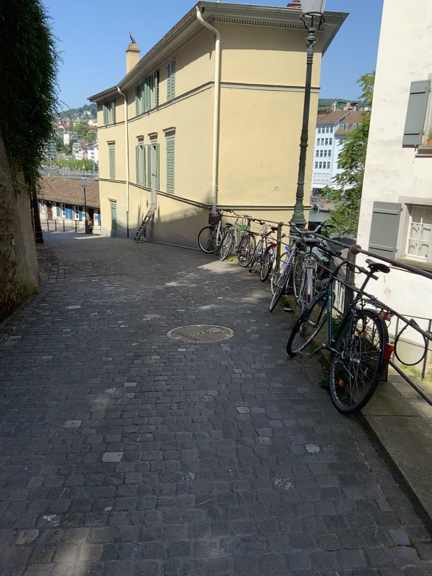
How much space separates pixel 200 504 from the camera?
224 centimetres

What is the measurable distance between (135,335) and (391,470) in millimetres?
3040

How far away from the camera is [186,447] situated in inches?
108

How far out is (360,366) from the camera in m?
3.11

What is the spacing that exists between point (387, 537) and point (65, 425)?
195 centimetres

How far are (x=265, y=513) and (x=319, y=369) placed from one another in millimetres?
1936

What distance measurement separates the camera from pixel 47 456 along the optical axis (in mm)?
2654

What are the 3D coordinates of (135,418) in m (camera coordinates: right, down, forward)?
(-0.53, 0.85, 3.09)

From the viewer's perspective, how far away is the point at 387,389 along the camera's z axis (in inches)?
133

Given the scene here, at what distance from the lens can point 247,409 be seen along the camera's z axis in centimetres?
322

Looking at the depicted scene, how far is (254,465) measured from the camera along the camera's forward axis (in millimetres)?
2551

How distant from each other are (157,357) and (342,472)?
2.16 meters

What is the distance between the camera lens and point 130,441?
2812mm

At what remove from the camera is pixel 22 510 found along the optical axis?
87.0 inches

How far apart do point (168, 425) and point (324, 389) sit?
3.99 feet

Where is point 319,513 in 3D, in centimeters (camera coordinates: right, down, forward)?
(46, 102, 216)

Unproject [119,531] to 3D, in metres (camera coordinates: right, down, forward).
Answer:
(-0.42, 1.05, 2.07)
